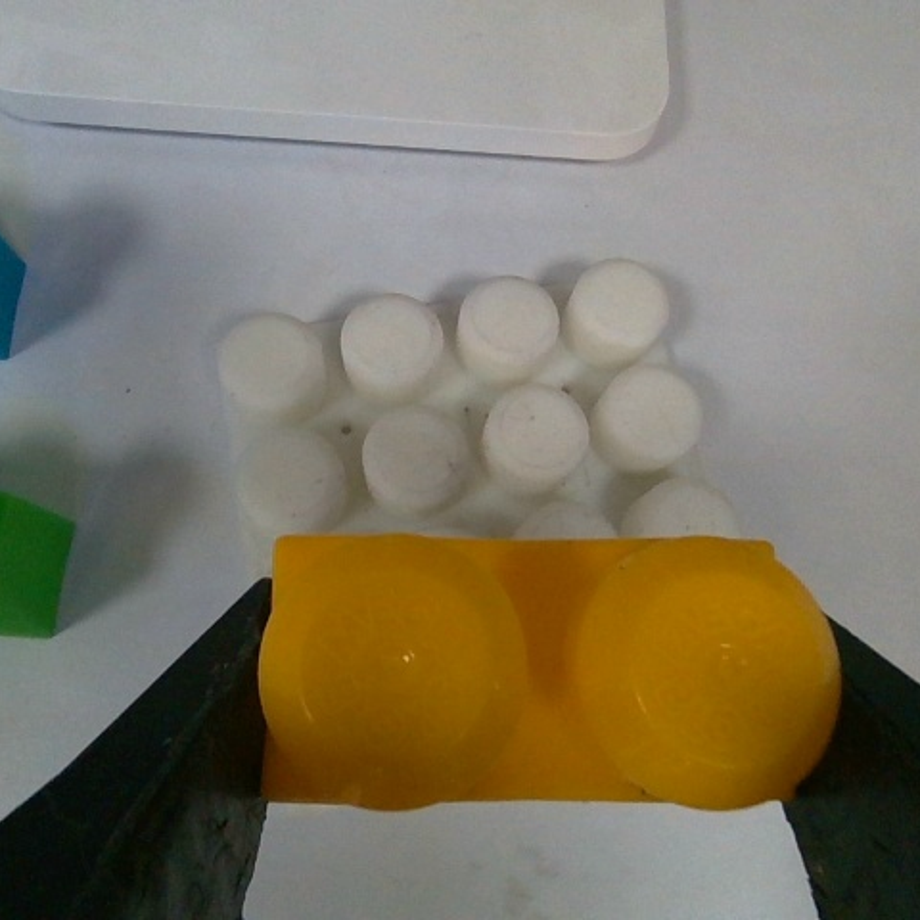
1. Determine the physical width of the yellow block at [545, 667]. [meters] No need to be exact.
Something like 0.03 meters.
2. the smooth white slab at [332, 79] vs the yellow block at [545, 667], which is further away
The more distant is the smooth white slab.
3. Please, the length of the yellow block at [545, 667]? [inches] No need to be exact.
Roughly 2 inches at its longest.
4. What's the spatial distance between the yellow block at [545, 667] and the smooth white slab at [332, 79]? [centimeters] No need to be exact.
approx 21 centimeters
